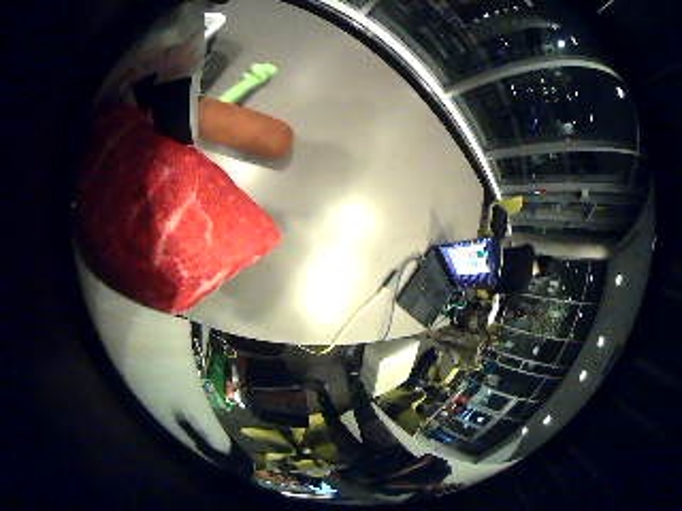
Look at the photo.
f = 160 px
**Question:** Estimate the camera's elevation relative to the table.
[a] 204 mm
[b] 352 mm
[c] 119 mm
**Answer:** [b]

